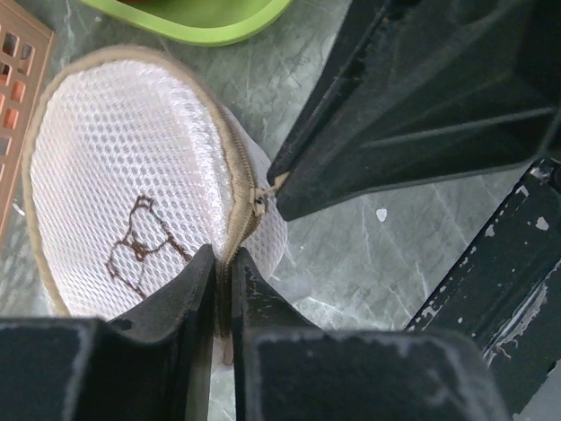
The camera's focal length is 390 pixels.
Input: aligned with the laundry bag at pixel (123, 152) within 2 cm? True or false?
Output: false
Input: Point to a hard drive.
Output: not visible
